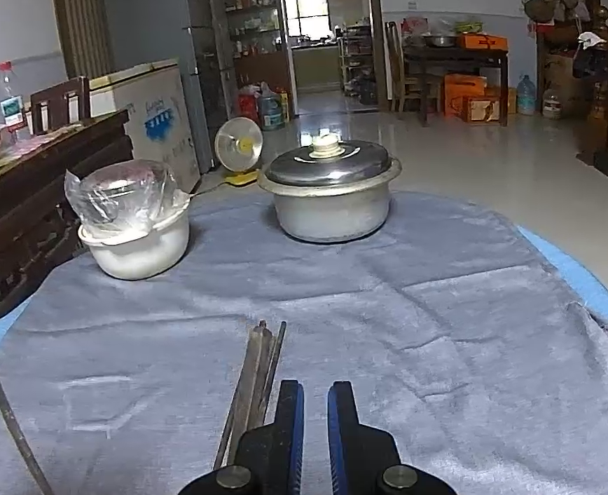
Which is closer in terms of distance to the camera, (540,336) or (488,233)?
(540,336)

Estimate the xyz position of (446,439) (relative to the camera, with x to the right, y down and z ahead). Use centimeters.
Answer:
(11.8, 15.7, 31.6)

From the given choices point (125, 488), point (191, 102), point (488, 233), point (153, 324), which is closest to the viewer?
point (125, 488)

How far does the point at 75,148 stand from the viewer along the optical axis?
799 mm

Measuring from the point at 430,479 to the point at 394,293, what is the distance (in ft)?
1.46

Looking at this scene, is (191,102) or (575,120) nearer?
(191,102)

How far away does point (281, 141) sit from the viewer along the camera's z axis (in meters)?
3.70

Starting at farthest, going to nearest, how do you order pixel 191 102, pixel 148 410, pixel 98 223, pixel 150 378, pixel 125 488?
pixel 191 102 → pixel 98 223 → pixel 150 378 → pixel 148 410 → pixel 125 488

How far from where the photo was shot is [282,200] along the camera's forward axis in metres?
0.64

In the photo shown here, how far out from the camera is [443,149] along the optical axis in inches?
121.64

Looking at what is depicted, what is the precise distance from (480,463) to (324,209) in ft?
1.32

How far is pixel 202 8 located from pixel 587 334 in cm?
342.7

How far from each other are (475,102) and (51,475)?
4.36 metres

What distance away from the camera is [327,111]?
4.73 meters

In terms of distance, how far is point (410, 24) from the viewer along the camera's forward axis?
4.08 meters

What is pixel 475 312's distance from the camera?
1.508ft

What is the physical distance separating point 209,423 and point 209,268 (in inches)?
11.36

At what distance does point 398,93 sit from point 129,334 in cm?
449.1

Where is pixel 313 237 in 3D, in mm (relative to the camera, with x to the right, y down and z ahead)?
(14, -15, 639)

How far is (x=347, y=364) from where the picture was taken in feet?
1.36

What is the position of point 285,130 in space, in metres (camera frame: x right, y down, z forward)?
(-0.180, -1.128, 4.061)

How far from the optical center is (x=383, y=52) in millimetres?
4372

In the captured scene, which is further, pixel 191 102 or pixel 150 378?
pixel 191 102
